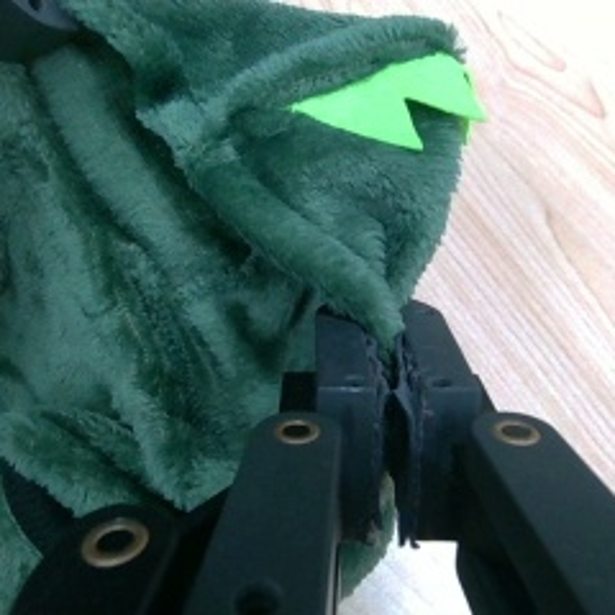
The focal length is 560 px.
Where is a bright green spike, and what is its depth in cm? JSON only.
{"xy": [362, 108], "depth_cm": 8.9}
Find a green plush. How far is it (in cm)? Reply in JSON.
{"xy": [98, 224], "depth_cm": 11.2}
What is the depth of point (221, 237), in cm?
11.4
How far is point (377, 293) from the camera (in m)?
0.088
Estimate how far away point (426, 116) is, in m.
0.094
